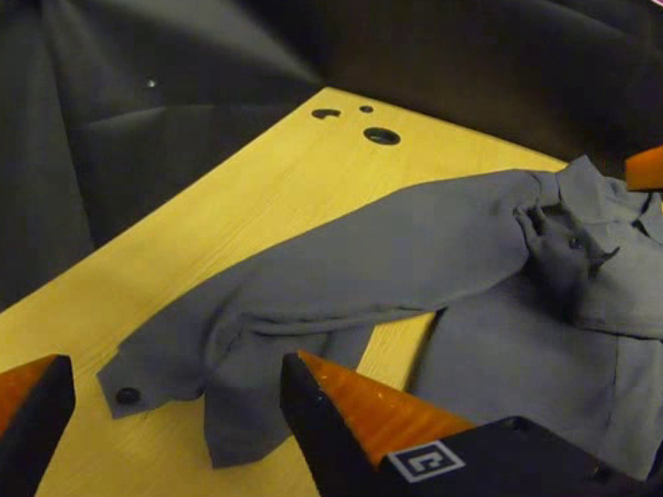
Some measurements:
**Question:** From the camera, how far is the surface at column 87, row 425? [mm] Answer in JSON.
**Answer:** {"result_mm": 214}

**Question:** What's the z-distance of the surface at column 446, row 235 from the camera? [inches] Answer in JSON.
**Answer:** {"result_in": 17.2}

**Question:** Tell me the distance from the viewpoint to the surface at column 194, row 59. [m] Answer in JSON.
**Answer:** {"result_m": 0.597}

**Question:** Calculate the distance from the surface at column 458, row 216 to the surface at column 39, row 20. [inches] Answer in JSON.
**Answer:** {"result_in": 24.3}

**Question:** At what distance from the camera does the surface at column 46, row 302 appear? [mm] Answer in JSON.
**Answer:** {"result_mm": 260}

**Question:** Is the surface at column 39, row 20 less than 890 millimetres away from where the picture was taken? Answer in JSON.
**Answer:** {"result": true}

